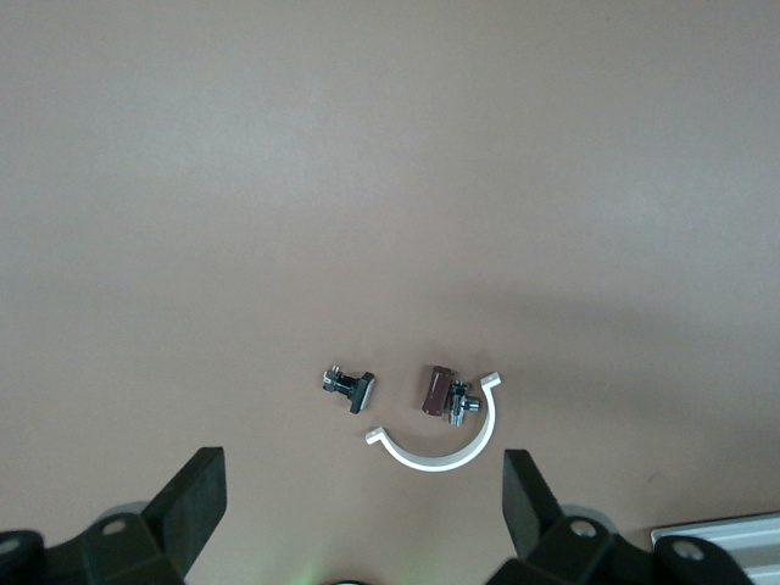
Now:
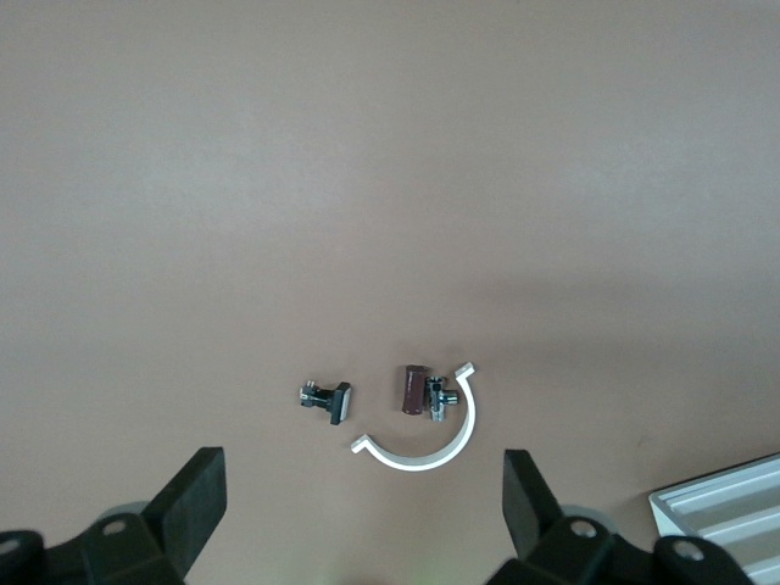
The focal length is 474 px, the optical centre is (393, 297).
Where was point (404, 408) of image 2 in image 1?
[424, 408]
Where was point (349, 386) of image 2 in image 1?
[373, 377]
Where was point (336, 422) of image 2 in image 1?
[356, 411]
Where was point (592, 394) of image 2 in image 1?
[613, 423]
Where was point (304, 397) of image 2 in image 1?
[327, 381]
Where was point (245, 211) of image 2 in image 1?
[298, 187]
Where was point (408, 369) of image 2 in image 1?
[435, 370]
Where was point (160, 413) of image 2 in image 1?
[181, 374]
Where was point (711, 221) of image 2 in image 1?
[762, 270]
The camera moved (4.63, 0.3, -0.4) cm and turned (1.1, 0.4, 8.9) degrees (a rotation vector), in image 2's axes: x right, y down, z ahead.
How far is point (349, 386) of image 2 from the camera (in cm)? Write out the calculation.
Same point in image 1: (373, 377)
Lens distortion: small
Without the rotation = (373, 377) rotated by (-1.1, -0.4, -8.9) degrees = (383, 389)
Parallax in x = 383 - 349 = 34 px
Pixels from centre = 383 - 393 = -10 px
Depth = (focal length * move right - pixels from centre * move ahead) / parallax = (474 * 4.63 - (-10) * (-0.4)) / 34 = (2194.62 - 4) / 34 = 2190.62 / 34 = 64.4 cm
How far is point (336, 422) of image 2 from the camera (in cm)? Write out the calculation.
Same point in image 1: (356, 411)
Lens distortion: small
Without the rotation = (356, 411) rotated by (-1.1, -0.4, -8.9) degrees = (371, 425)
Parallax in x = 371 - 336 = 35 px
Pixels from centre = 371 - 393 = -22 px
Depth = (focal length * move right - pixels from centre * move ahead) / parallax = (474 * 4.63 - (-22) * (-0.4)) / 35 = (2194.62 - 8.8) / 35 = 2185.82 / 35 = 62.5 cm
